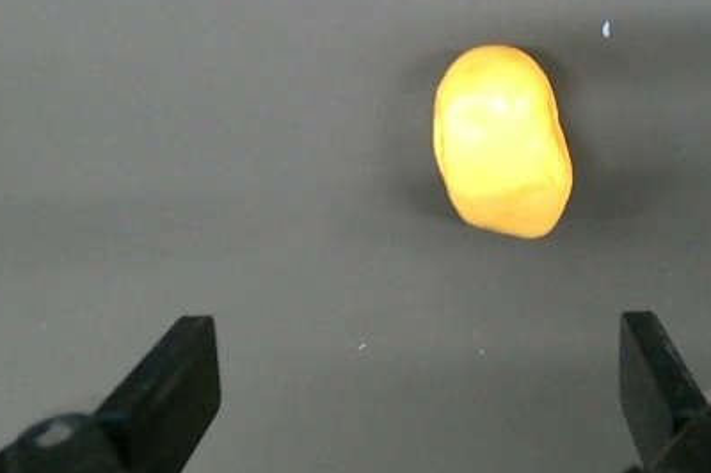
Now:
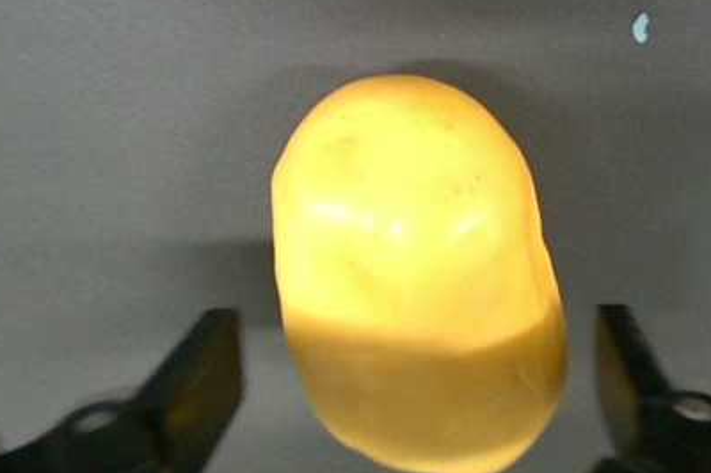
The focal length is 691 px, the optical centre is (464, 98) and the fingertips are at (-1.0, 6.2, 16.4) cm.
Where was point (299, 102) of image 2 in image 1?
[444, 66]
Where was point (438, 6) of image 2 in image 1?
[514, 6]
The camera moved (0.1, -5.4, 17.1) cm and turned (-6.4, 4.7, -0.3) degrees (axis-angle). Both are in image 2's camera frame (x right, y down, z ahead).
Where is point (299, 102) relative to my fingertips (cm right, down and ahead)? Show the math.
Match in image 1: (444, 66)
Lens distortion: small
Without the rotation = (444, 66) rotated by (6.4, -4.7, 0.3) degrees = (387, -13)
Disparity in y = -13 - 102 = -115 px
Pixels from centre = -13 - 98 = -111 px
Depth = (focal length × move down - pixels from centre × move ahead) / disparity = (691 × (-5.4) - (-111) × 17.1) / (-115) = (-3731.4 - (-1898.1)) / (-115) = -1833.3 / (-115) = 15.9 cm
Right of the camera = (x - centre x) × depth / focal length = (299 - 464) × 15.9 / 691 = -3.8 cm
Down from the camera = (y - centre y) × depth / focal length = (102 - 98) × 15.9 / 691 = 0.1 cm
Offset = (right, down, depth) - fingertips = (-3.8, 0.1, 15.9) - (-1.0, 6.2, 16.4) = (-2.8, -6.1, -0.5) cm
Would the fingertips close on that exact spot? no
